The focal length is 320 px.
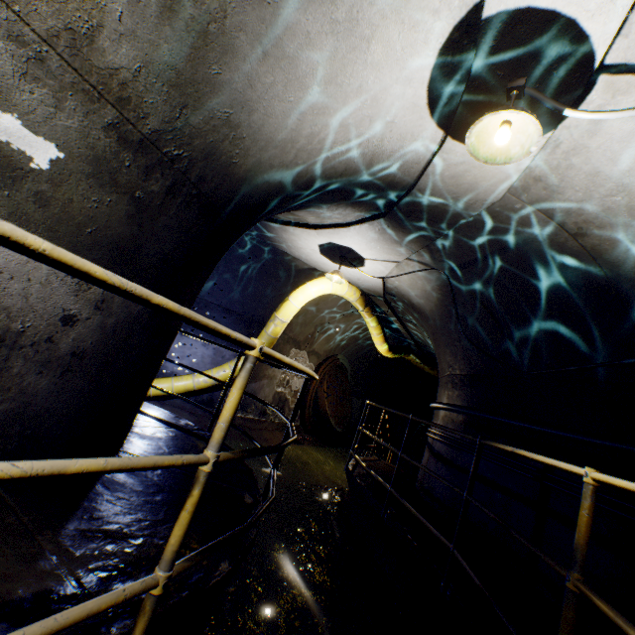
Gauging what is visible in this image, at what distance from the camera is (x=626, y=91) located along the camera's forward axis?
7.29 feet

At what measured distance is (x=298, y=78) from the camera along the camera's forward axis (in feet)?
7.79

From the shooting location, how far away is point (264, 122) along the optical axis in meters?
2.51

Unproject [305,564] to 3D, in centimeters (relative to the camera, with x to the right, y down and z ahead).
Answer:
(-16, 317, 408)

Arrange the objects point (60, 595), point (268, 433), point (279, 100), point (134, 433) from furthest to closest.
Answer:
point (268, 433), point (134, 433), point (279, 100), point (60, 595)

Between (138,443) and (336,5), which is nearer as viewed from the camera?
(336,5)

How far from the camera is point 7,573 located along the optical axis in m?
1.31

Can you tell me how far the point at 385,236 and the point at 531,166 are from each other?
7.41ft

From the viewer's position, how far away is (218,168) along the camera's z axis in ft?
8.25

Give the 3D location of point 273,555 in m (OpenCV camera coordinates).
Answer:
(-0.56, 3.00, 4.01)

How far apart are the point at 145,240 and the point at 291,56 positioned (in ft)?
5.45

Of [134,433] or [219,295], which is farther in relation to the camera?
[219,295]

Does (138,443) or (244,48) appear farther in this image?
(138,443)

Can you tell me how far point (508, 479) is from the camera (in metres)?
4.13

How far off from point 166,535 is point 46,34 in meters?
2.77

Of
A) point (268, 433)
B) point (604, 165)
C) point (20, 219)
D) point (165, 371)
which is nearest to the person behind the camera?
point (20, 219)

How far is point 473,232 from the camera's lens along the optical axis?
14.1ft

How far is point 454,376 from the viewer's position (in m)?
5.79

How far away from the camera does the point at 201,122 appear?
2.23m

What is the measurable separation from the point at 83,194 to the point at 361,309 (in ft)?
22.7

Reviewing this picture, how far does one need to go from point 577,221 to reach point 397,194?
6.46 feet

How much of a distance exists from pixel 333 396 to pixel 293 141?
10009mm

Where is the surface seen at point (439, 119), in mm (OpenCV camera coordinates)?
(1130, -1840, 2951)
